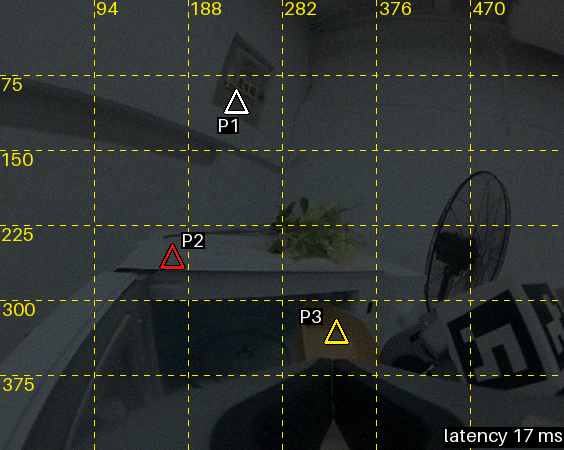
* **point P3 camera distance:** 0.28 m
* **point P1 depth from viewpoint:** 1.48 m
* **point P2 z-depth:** 0.24 m
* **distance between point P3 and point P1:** 1.65 m
